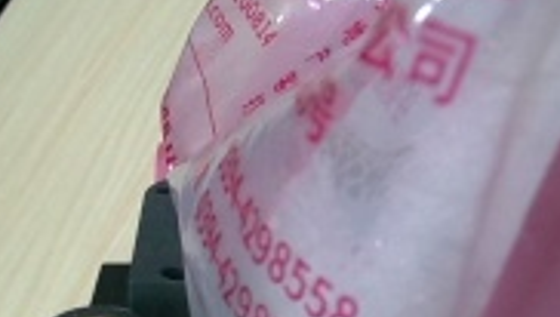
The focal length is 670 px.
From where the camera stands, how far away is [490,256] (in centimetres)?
5.4

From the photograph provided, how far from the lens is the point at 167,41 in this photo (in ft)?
1.096

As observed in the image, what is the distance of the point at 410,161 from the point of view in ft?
0.186

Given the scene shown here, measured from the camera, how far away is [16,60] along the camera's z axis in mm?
433

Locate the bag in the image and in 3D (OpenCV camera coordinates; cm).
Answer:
[423,244], at (1.2, 0.7, 5.6)

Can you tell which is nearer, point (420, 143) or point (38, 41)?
point (420, 143)

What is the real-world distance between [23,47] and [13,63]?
12mm

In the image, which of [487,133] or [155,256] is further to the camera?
[155,256]

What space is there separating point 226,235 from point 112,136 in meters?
0.254

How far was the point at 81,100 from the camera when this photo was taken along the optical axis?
35.5 centimetres

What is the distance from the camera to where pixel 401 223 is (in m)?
0.058

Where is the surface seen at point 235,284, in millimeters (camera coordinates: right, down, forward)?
(-5, 14, 74)

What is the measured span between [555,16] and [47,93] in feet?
1.203

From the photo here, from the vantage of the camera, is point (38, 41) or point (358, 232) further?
point (38, 41)

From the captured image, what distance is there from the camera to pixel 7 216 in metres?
0.339

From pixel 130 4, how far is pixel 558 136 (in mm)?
351

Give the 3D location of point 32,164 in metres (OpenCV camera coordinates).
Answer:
(-0.134, 0.003, 0.351)

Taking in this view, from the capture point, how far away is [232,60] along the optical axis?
0.386 feet
